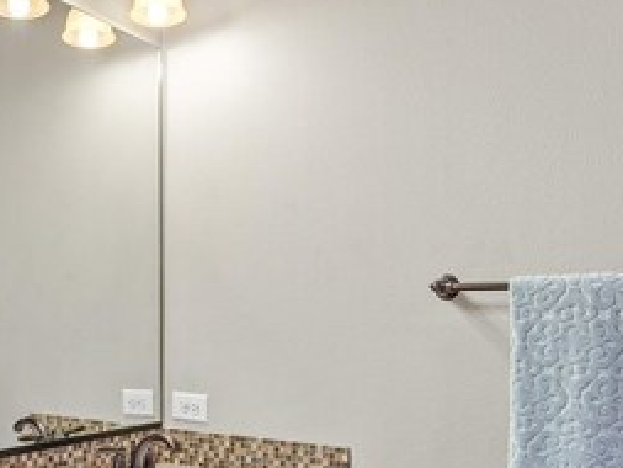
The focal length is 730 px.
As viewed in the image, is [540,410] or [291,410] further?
[291,410]

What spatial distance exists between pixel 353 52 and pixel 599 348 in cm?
90

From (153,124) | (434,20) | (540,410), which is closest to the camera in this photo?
(540,410)

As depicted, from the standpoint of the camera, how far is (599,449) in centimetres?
146

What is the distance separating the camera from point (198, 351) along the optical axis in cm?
203

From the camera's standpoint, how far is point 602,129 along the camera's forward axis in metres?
1.65

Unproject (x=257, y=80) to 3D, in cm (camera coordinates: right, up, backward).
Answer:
(-16, 40, -204)

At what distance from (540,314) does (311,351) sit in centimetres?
57

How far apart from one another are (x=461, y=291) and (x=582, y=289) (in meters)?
0.26

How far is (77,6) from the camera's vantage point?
6.48 ft

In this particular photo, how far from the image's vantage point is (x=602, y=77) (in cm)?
166

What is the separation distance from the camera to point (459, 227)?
1746 millimetres

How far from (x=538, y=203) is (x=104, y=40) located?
123cm

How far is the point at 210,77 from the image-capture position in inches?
83.1

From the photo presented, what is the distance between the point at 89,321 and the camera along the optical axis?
6.55ft

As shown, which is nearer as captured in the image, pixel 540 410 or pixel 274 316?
pixel 540 410

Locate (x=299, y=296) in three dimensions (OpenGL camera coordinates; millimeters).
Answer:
(-40, -166, -1896)

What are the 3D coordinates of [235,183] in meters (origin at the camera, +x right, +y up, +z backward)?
(-0.22, 0.13, -2.03)

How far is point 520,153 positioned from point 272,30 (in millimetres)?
737

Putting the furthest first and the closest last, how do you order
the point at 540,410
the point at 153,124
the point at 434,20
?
the point at 153,124
the point at 434,20
the point at 540,410

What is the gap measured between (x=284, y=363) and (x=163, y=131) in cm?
78

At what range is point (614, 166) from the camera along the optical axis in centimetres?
163

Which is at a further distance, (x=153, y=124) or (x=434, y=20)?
(x=153, y=124)
